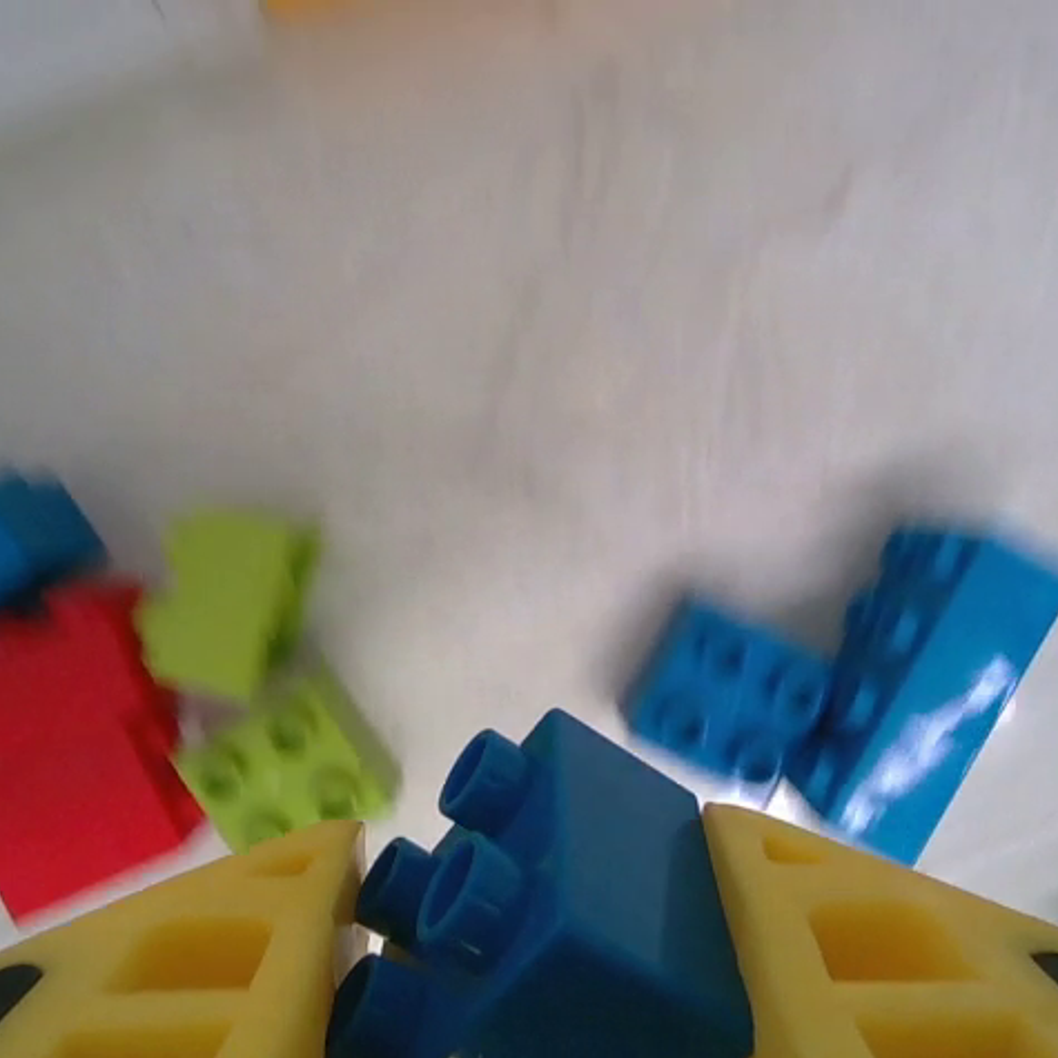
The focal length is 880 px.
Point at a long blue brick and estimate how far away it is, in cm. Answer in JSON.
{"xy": [562, 941], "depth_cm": 6.3}
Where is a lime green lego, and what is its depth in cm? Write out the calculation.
Pixel: (226, 622)
Endpoints: (200, 690), (248, 511)
Apparent size = sqrt((248 - 200)**2 + (690 - 511)**2) = 185 px
True size ~ 3.3 cm
Depth = focal length * true size / apparent size = 880 * 3.3 / 185 = 15.7 cm
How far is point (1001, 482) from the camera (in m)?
0.188
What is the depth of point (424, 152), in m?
0.182
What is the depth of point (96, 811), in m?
0.171
